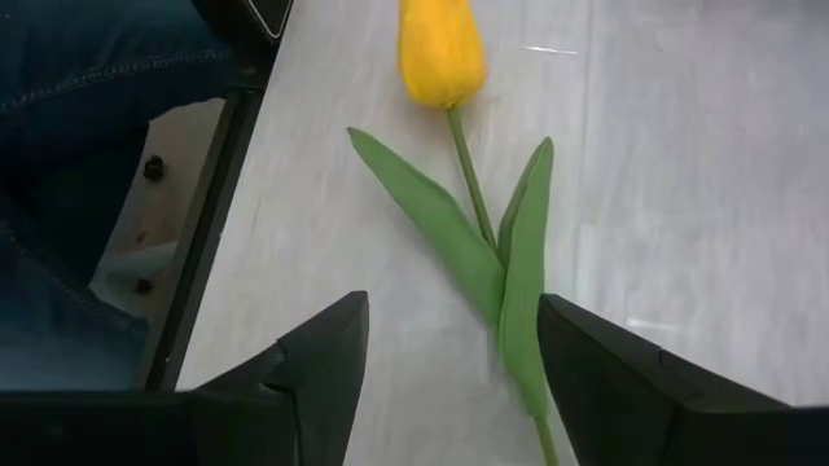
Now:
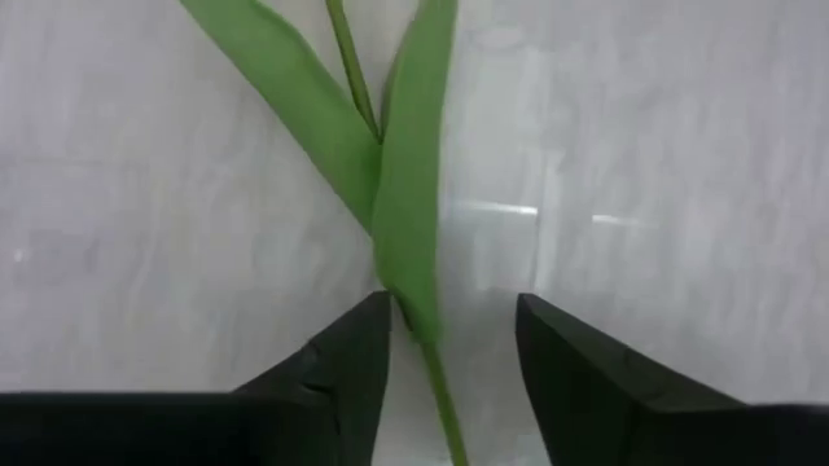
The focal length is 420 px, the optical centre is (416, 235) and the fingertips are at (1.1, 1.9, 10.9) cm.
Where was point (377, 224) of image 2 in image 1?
[504, 328]
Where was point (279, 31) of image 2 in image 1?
[438, 195]
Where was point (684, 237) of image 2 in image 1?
[732, 342]
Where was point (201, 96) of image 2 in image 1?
[372, 231]
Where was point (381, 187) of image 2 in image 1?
[505, 300]
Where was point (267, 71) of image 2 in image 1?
[429, 219]
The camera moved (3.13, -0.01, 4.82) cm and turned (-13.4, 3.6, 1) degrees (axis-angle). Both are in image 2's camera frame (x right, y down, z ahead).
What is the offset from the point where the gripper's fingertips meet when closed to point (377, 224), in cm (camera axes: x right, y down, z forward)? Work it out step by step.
Match in image 1: (504, 328)
Lens distortion: small
With the camera's turn undone = (504, 328) rotated by (13.4, -3.6, -1) degrees = (476, 227)
Parallax in x = 476 - 377 = 99 px
Pixels from centre = 476 - 416 = 60 px
Depth = (focal length · move right - pixels from centre · move ahead) / parallax = (420 · 3.13 - 60 · 4.82) / 99 = (1314.6 - 289.2) / 99 = 1025.4 / 99 = 10.4 cm
Right of the camera = (x - centre x) · depth / focal length = (377 - 416) · 10.4 / 420 = -1.0 cm
Down from the camera = (y - centre y) · depth / focal length = (224 - 235) · 10.4 / 420 = -0.3 cm
From the fingertips = (right, down, depth) - fingertips = (-1.0, -0.3, 10.4) - (1.1, 1.9, 10.9) = (-2.1, -2.2, -0.5) cm
Between the fingers? no
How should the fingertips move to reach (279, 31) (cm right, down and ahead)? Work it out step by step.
Match in image 1: (438, 195)
Lens distortion: small
With the camera's turn undone = (438, 195) rotated by (13.4, -3.6, -1) degrees = (410, 92)
Parallax in x = 410 - 279 = 131 px
Pixels from centre = 410 - 416 = -6 px
Depth = (focal length · move right - pixels from centre · move ahead) / parallax = (420 · 3.13 - (-6) · 4.82) / 131 = (1314.6 - (-28.92)) / 131 = 1343.52 / 131 = 10.3 cm
Right of the camera = (x - centre x) · depth / focal length = (279 - 416) · 10.3 / 420 = -3.4 cm
Down from the camera = (y - centre y) · depth / focal length = (31 - 235) · 10.3 / 420 = -5.0 cm
From the fingertips = (right, down, depth) - fingertips = (-3.4, -5.0, 10.3) - (1.1, 1.9, 10.9) = (-4.5, -6.9, -0.6) cm
Between the fingers? no
